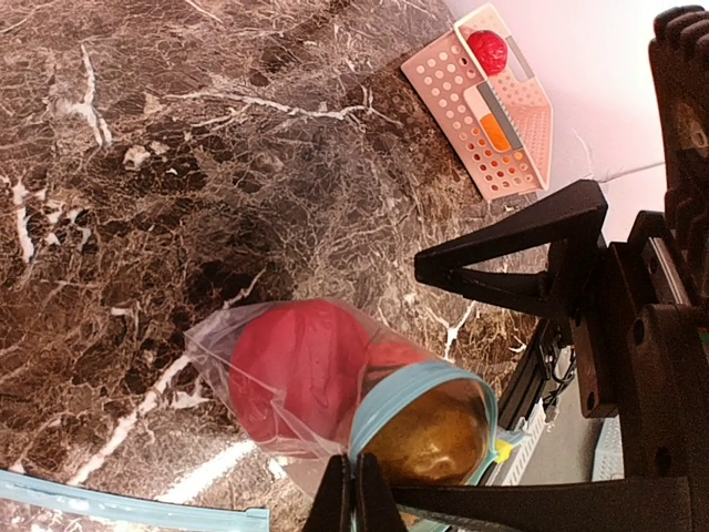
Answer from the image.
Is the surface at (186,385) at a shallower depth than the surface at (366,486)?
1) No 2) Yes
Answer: 1)
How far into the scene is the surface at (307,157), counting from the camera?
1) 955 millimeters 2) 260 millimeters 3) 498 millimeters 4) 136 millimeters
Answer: 2)
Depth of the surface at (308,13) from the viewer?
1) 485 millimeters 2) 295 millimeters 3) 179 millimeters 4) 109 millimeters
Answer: 2)
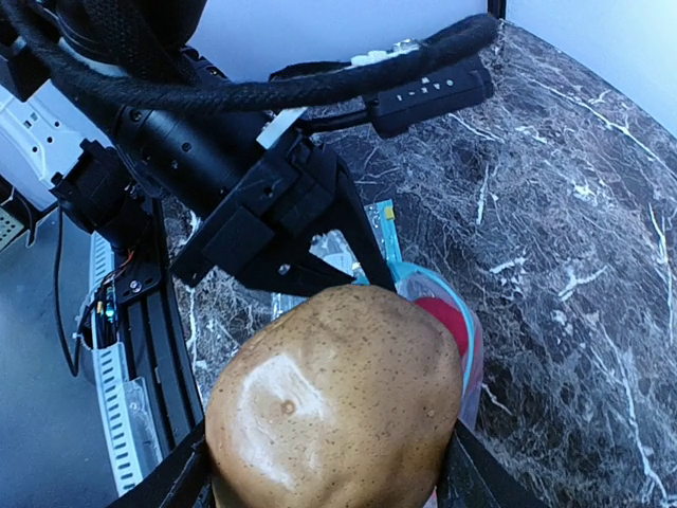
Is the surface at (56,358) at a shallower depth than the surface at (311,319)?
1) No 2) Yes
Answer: 1)
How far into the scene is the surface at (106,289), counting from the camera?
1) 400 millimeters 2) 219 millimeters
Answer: 1)
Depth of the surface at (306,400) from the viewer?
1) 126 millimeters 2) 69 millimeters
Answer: 2)
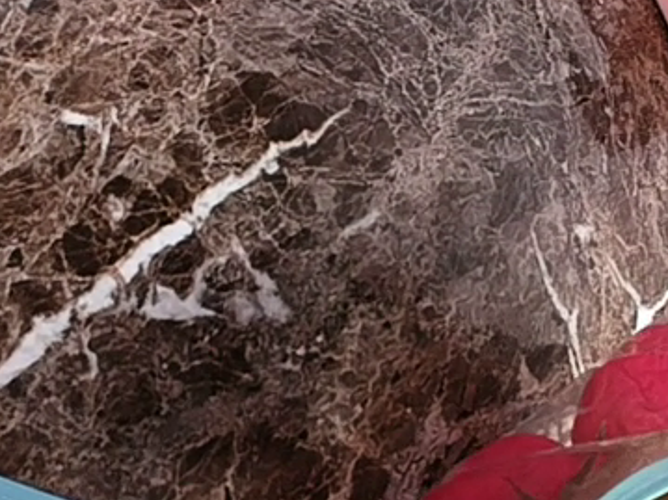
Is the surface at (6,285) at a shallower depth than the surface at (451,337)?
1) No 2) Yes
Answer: 2)
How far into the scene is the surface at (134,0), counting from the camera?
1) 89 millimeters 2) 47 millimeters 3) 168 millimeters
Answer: 3)
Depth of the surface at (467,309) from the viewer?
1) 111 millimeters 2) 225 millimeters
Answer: 2)
